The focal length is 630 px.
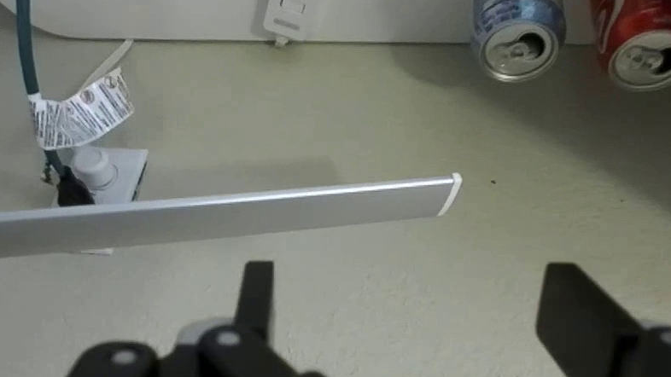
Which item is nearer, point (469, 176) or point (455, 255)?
point (455, 255)

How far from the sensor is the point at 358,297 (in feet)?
1.499

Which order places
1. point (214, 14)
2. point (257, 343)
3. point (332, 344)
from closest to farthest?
point (257, 343) → point (332, 344) → point (214, 14)

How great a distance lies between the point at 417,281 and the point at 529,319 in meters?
0.081

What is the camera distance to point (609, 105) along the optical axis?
0.556 metres

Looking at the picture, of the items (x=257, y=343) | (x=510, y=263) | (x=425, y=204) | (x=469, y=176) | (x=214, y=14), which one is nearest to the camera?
(x=257, y=343)

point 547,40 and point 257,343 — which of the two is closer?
point 257,343

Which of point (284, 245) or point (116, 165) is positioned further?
point (116, 165)

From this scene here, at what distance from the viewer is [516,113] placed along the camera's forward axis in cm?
55.9

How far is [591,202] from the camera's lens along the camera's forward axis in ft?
1.626

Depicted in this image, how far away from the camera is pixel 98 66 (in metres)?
0.639

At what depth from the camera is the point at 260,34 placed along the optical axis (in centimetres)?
63.3

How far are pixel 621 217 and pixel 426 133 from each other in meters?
0.167

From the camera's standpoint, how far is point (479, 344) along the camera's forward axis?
0.428 meters

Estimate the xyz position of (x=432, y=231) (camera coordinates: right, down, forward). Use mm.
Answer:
(74, 34, 489)

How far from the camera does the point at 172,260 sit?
1.601 feet

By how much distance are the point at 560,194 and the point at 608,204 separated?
0.035 m

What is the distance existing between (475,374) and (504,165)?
7.28 inches

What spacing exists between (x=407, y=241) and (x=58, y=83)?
0.397m

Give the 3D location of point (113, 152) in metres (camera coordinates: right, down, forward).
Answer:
(-0.201, -0.033, 0.557)

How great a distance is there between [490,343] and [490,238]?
8.6 centimetres

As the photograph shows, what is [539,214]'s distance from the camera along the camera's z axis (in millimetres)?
492

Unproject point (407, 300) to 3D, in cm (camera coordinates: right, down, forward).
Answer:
(5.2, 8.2, 45.3)
